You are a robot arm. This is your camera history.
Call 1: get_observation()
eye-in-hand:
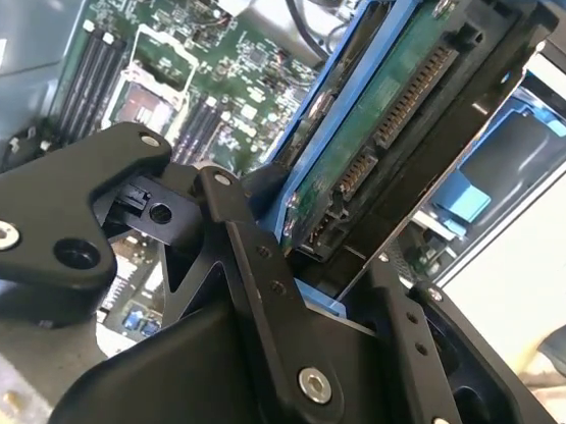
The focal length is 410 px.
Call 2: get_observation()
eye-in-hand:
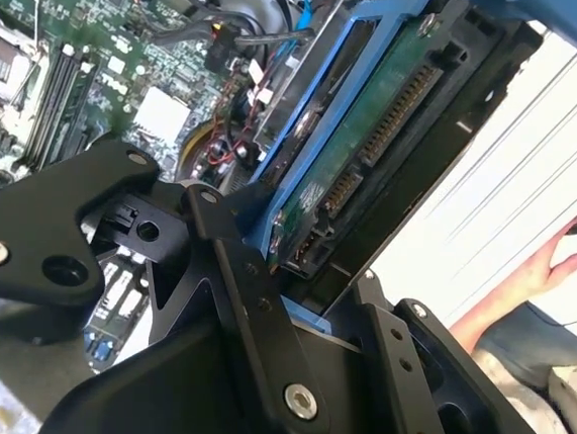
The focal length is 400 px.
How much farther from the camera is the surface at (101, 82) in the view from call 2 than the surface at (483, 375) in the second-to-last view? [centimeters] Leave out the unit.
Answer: 30.7
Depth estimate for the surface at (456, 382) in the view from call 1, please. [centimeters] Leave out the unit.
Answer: 10.3
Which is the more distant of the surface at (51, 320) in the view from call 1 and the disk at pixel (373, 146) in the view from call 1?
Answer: disk at pixel (373, 146) in the view from call 1
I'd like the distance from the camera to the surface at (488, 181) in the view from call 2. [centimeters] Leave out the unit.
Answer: 46.7
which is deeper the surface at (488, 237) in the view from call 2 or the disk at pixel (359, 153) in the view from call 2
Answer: surface at (488, 237) in the view from call 2
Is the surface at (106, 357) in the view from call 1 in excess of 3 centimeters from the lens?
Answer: Yes
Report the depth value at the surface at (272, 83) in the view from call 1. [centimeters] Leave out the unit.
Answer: 42.9
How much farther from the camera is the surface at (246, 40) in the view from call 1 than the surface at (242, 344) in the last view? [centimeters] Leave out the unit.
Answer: 34.1
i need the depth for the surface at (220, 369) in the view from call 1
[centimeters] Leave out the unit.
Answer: 6.9
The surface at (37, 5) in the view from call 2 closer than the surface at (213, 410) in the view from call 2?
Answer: No
